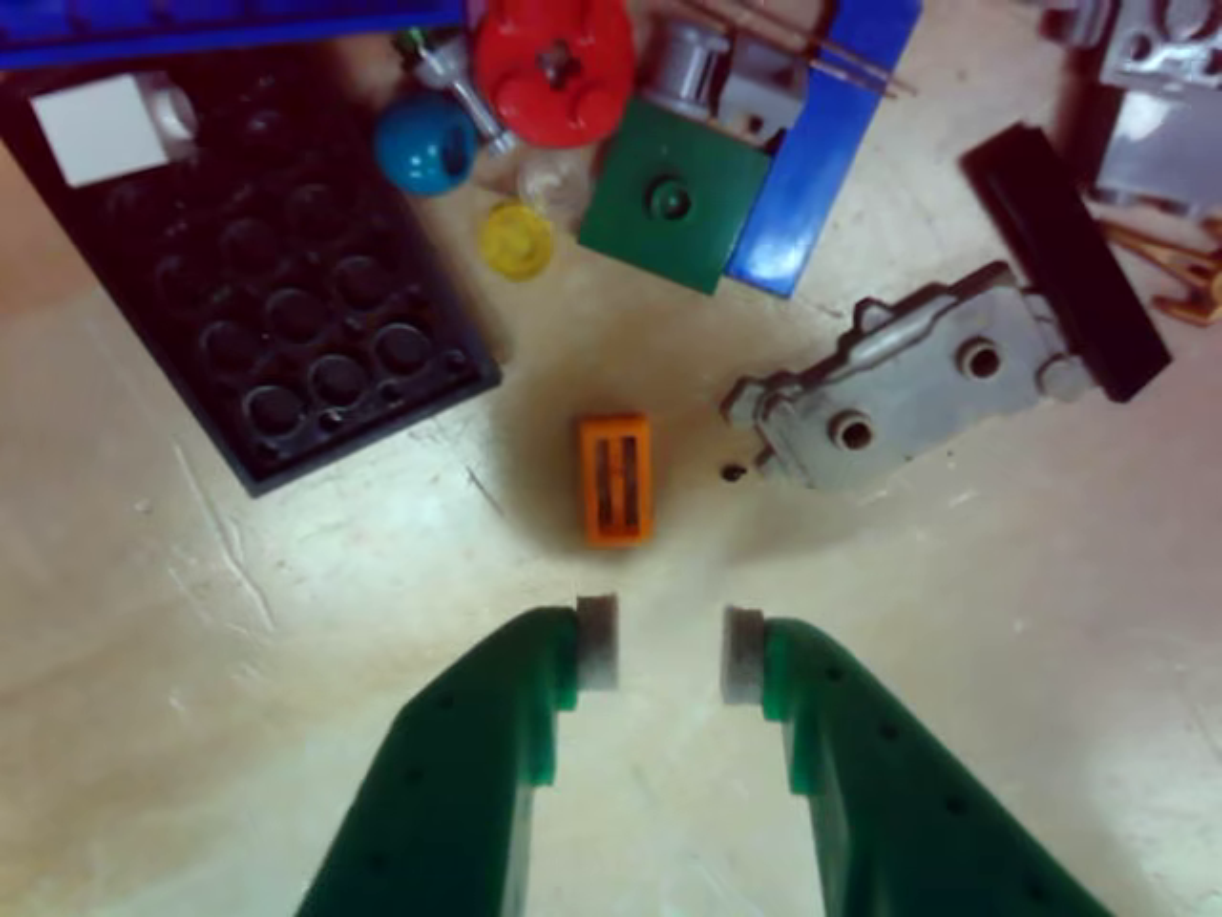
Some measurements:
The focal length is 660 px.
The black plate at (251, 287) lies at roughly 4 inches from the camera.
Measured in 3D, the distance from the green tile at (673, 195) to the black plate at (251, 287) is 3 inches.
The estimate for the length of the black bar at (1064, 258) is 2 inches.
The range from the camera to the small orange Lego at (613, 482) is 4 inches.
